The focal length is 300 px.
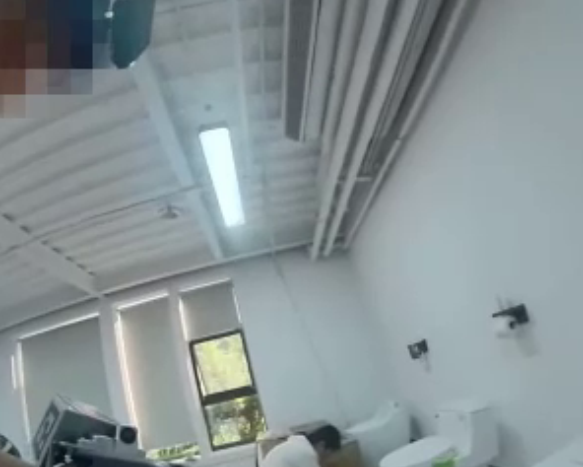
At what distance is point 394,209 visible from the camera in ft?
8.31

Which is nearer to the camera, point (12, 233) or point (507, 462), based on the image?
point (507, 462)

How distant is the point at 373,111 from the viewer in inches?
75.67

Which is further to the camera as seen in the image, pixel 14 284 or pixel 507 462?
pixel 14 284

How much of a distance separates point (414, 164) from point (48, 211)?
2897mm

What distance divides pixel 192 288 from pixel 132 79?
8.413 ft

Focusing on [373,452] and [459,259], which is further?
[373,452]

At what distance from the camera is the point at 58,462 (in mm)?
160

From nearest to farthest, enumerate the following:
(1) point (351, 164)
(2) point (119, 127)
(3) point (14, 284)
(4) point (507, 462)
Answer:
(4) point (507, 462) → (2) point (119, 127) → (1) point (351, 164) → (3) point (14, 284)

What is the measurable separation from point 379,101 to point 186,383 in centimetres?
334.1

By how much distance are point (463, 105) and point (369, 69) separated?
538 mm

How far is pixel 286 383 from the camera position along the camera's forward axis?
9.922ft

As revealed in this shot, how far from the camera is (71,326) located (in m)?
3.32

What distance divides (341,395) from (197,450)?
5.993ft

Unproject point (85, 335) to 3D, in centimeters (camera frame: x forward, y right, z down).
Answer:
(325.3, -270.6, 116.9)

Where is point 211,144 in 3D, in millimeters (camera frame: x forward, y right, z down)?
(1898, -485, -565)

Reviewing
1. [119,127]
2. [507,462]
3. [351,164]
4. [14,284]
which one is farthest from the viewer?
[14,284]

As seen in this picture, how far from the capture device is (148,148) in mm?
2117

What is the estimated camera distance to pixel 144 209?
266.2 cm

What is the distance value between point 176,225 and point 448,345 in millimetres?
2715

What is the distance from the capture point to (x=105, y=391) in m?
2.90

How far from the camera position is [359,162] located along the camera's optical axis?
7.630 ft

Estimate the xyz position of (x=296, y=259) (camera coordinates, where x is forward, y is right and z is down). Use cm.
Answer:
(378.0, 6.2, 31.4)
